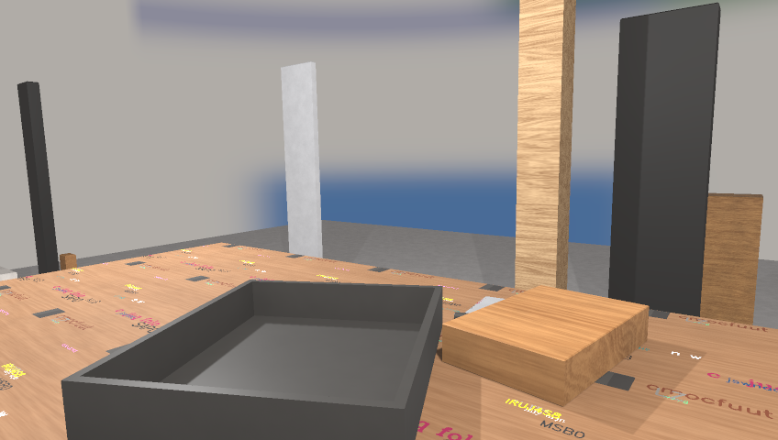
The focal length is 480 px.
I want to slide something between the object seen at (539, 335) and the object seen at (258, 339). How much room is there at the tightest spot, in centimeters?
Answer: 0.7 cm
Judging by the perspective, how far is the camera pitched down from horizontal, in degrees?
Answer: 8°
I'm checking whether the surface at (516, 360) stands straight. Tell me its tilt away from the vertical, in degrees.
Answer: 0°
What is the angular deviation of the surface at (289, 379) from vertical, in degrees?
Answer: 90°
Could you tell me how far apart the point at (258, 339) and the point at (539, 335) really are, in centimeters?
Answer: 27.7 cm
